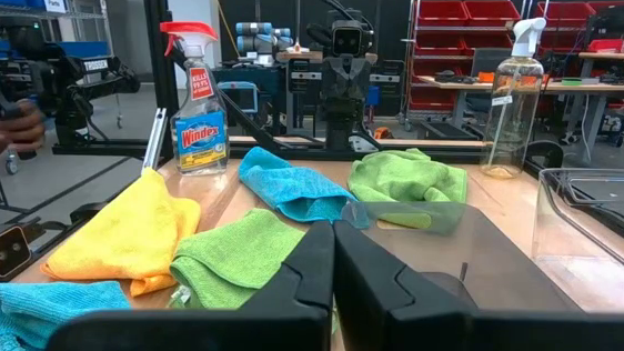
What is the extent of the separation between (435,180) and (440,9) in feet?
12.00

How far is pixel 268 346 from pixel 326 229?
62mm

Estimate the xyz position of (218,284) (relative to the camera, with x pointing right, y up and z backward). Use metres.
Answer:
(-0.088, -0.102, -0.334)

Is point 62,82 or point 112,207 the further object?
point 62,82

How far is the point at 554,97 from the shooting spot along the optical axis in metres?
3.64

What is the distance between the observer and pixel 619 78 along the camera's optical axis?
2.86 meters

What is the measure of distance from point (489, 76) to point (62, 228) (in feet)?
10.04

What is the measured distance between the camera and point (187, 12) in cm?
389.4

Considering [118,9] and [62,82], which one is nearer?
[62,82]

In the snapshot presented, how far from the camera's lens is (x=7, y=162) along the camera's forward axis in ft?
9.49

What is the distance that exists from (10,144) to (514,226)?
792 millimetres

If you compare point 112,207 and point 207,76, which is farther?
point 207,76

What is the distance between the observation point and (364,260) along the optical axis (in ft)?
0.26

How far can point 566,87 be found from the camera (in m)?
2.64

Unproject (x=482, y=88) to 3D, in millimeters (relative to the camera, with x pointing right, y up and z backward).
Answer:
(1223, 627, -2621)

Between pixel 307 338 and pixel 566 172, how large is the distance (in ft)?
1.53

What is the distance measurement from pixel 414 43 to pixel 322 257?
400.2 cm

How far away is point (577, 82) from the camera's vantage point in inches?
110.01

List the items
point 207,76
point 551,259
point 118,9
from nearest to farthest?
point 551,259
point 207,76
point 118,9

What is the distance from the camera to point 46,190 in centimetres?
260.3

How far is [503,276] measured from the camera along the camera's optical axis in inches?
11.95

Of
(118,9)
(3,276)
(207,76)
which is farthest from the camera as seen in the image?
(118,9)

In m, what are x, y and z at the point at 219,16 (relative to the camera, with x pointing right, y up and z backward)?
(-1.024, 1.755, -3.910)
